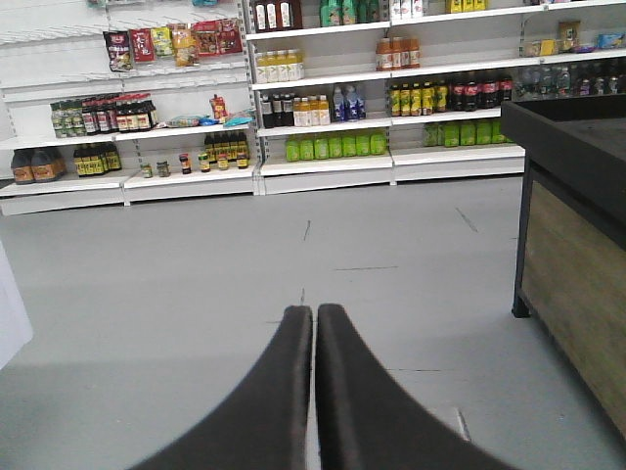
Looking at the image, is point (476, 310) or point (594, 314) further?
point (476, 310)

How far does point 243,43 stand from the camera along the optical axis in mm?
3257

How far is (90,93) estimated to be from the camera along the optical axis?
3.44 meters

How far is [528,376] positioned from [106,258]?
201.7 cm

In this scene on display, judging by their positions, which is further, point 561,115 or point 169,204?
point 169,204

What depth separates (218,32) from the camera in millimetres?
3226

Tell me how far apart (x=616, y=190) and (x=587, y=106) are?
70.4cm

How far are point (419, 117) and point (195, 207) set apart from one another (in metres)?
1.55

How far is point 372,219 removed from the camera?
266.6 centimetres

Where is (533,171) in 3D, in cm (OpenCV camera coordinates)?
(67.7, -14.5, 147.0)

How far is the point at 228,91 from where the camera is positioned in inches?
134.41

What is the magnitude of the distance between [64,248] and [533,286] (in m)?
2.35

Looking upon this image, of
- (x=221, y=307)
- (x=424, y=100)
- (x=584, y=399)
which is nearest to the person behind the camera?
(x=584, y=399)

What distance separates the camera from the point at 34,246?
2.76m

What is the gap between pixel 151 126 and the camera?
3260 mm

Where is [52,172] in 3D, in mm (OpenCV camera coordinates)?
(-1782, -328, 3407)

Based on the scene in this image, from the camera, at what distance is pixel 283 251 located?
7.834 feet

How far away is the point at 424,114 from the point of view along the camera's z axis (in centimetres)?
311.8

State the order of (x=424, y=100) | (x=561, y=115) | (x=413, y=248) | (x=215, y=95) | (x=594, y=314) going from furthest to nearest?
1. (x=215, y=95)
2. (x=424, y=100)
3. (x=413, y=248)
4. (x=561, y=115)
5. (x=594, y=314)

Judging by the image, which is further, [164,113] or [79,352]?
[164,113]

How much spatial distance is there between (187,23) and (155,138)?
2.704 ft

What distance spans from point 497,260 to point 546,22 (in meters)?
1.89

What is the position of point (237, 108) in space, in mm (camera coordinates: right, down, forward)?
(-512, -797, 3463)
